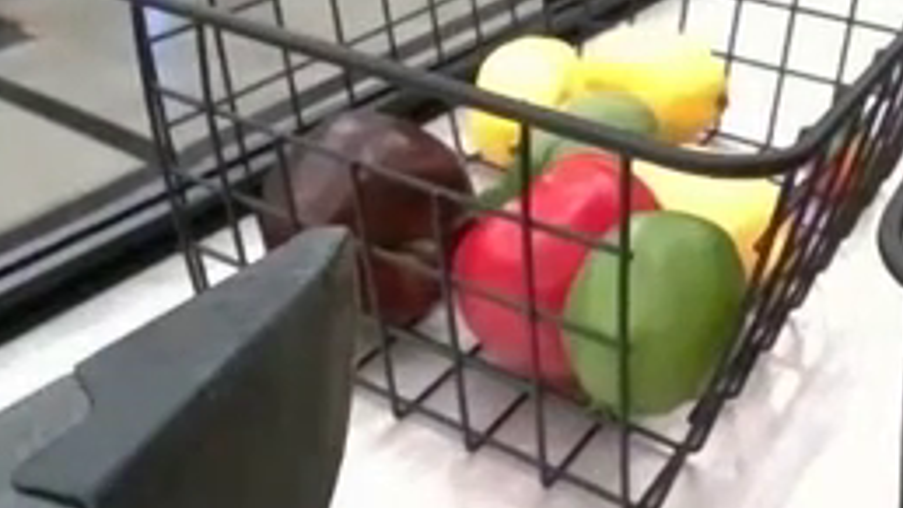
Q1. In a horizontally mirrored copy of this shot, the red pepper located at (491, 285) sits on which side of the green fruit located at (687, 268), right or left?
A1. right

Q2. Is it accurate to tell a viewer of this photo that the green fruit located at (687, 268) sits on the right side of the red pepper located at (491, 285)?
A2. yes

